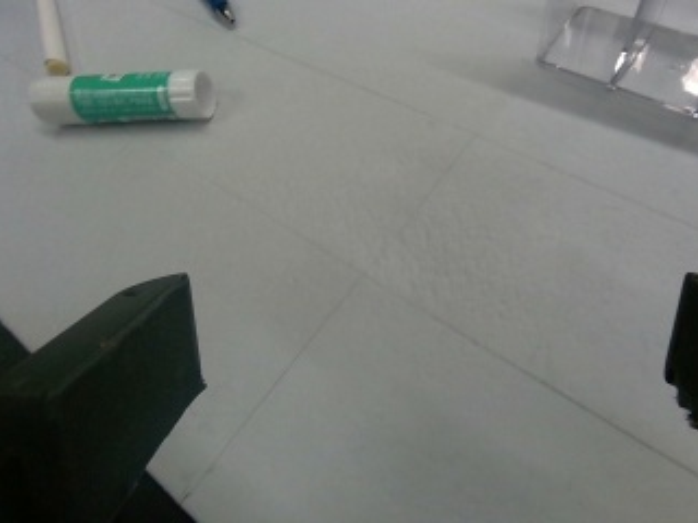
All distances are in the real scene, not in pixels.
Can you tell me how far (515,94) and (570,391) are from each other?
153mm

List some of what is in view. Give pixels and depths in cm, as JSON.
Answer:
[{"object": "holder", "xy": [690, 66], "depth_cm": 22.7}, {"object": "glue stick", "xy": [123, 96], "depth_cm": 25.8}]

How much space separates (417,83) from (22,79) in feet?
0.836

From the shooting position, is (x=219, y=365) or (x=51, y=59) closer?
(x=219, y=365)

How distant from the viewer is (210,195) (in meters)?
0.242

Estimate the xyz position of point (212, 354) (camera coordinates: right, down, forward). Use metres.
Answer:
(-0.055, 0.038, 0.199)

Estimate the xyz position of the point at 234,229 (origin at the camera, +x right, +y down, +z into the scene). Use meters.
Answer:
(-0.053, -0.015, 0.229)

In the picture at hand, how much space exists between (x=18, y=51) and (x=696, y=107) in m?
0.414

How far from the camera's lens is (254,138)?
0.841 ft

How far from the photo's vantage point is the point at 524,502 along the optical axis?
15.2 cm

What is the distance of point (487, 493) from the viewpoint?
0.155 meters

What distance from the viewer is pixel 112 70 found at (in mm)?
309

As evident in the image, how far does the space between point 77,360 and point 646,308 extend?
0.612ft

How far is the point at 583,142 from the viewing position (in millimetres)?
217

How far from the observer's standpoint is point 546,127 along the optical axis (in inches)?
8.87

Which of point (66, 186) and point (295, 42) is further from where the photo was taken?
point (295, 42)

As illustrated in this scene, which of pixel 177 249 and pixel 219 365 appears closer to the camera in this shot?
pixel 219 365

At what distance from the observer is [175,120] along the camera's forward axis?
274 mm
